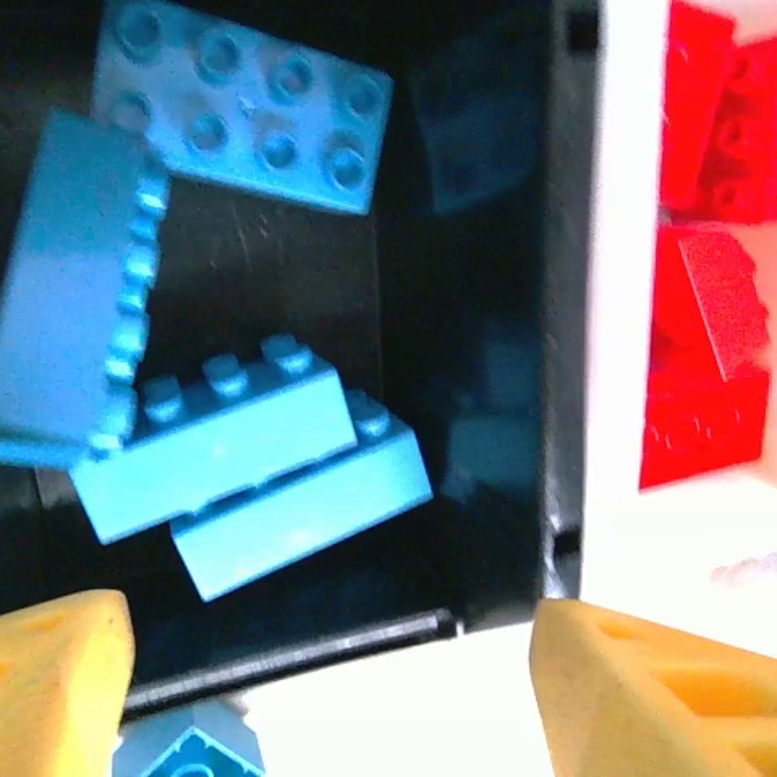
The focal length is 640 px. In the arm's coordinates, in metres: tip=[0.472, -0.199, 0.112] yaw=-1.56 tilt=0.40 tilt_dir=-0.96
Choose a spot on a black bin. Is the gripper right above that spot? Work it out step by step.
Black bin: at (565, 324)
Where the gripper would land: (249, 486)
Error right in the image: about 0.046 m
Error up in the image: about 0.042 m
Image right, in the arm's axes = (cos(yaw), sin(yaw)) = (cos(-1.56), sin(-1.56)) = (0.011, -1.000)
Image up, in the arm's axes = (-sin(yaw), cos(yaw)) = (1.000, 0.011)
Move = error right * image right + error up * image up = 0.046 * (0.011, -1.000) + 0.042 * (1.000, 0.011) = (0.043, -0.046) m
New position = tip + move = (0.472, -0.199) + (0.043, -0.046) = (0.515, -0.245) m
Distance to move = sqrt(0.043^2 + (-0.046)^2) = 0.063 m
Lined up (within 0.02 m)? 0.063 >= 0.02, so no
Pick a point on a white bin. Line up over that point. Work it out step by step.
White bin: at (617, 324)
Where the gripper would land: (249, 486)
Error right in the image: about 0.057 m
Error up in the image: about 0.041 m
Image right, in the arm's axes = (cos(yaw), sin(yaw)) = (cos(-1.56), sin(-1.56)) = (0.011, -1.000)
Image up, in the arm's axes = (-sin(yaw), cos(yaw)) = (1.000, 0.011)
Move = error right * image right + error up * image up = 0.057 * (0.011, -1.000) + 0.041 * (1.000, 0.011) = (0.042, -0.057) m
New position = tip + move = (0.472, -0.199) + (0.042, -0.057) = (0.514, -0.256) m
Distance to move = sqrt(0.042^2 + (-0.057)^2) = 0.071 m
Already lined up (within 0.02 m)? 0.071 >= 0.02, so no
